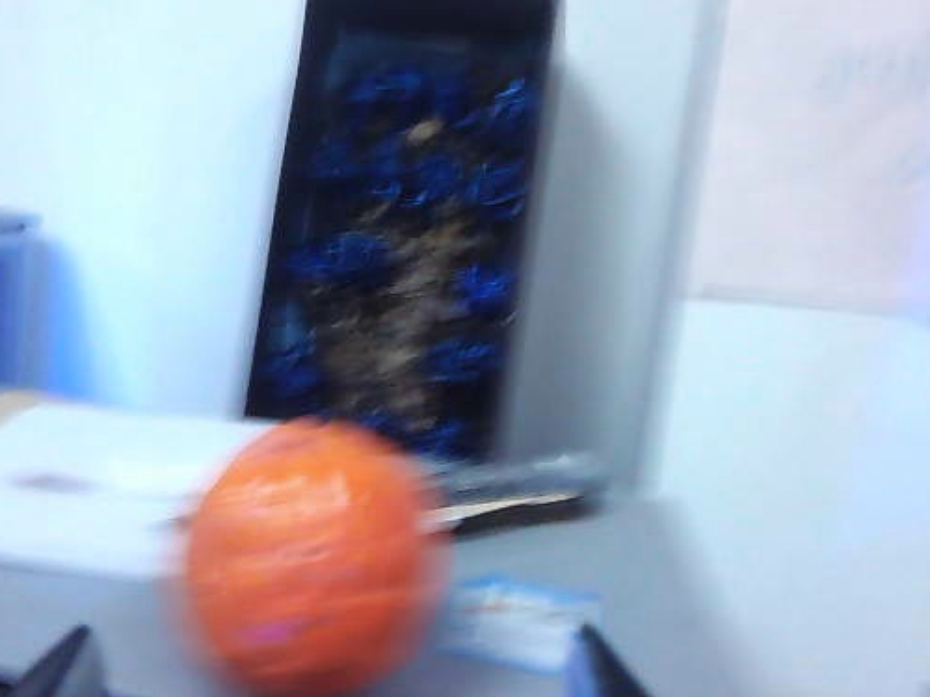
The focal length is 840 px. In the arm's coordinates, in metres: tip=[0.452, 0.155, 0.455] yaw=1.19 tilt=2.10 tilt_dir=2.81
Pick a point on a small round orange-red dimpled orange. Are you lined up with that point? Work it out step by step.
Small round orange-red dimpled orange: at (309, 560)
Spot straight below the gripper: below the picture
Gap right in the picture: about -0.016 m
Gap up in the picture: about 0.121 m
Picture right, in the arm's axes = (cos(yaw), sin(yaw)) = (cos(1.19), sin(1.19)) = (0.372, 0.928)
Picture up, in the arm's axes = (-sin(yaw), cos(yaw)) = (-0.928, 0.372)
Move = gap right * picture right + gap up * picture up = -0.016 * (0.372, 0.928) + 0.121 * (-0.928, 0.372) = (-0.118, 0.030) m
Target = tip + move = (0.452, 0.155) + (-0.118, 0.030) = (0.334, 0.185) m
Distance to move = sqrt((-0.118)^2 + 0.030^2) = 0.122 m
Lined up (within 0.02 m)? 0.122 >= 0.02, so no
